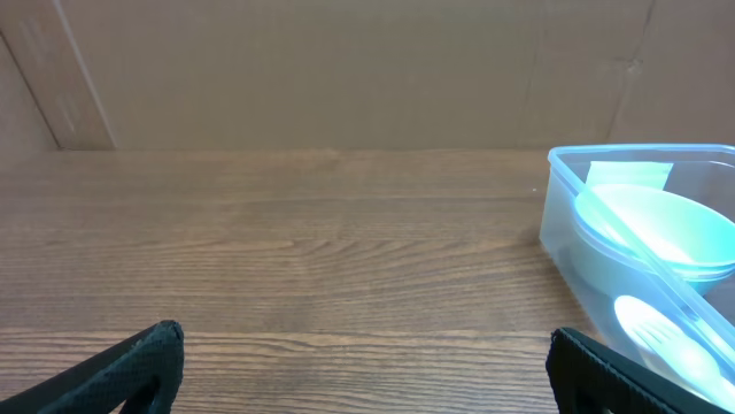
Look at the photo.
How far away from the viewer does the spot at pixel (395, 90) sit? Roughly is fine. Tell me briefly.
56 centimetres or so.
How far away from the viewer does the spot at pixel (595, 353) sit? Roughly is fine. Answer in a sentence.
Its depth is about 8 centimetres.
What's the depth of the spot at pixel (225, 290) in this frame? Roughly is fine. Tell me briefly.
Close to 34 centimetres.
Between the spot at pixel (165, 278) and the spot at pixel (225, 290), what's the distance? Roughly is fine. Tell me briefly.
About 6 centimetres, straight-line.
